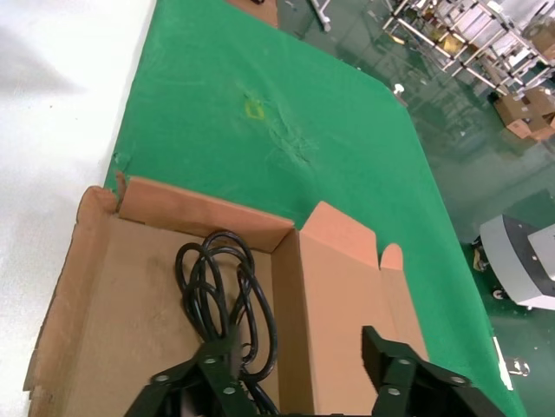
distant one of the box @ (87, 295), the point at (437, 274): The point at (437, 274).
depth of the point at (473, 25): 3.9 m.
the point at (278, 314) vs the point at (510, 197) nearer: The point at (278, 314).
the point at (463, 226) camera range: 2.4 m.
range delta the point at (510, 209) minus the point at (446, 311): 2.4 m.
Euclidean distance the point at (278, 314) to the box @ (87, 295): 0.2 m.
